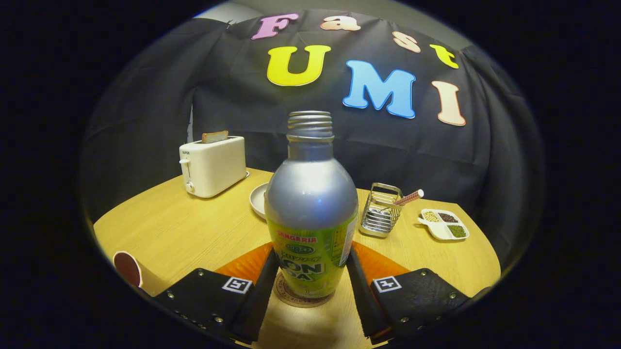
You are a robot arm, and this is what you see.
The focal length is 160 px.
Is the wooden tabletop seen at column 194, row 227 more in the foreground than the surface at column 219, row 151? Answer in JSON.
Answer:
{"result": true}
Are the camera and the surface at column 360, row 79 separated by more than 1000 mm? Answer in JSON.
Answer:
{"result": false}
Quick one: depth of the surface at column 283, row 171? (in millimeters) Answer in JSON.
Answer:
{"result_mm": 90}
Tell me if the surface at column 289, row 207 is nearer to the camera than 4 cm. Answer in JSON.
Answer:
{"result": false}
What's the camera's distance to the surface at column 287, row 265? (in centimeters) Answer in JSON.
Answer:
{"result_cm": 10.4}
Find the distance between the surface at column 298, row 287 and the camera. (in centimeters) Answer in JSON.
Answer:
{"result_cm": 11.9}
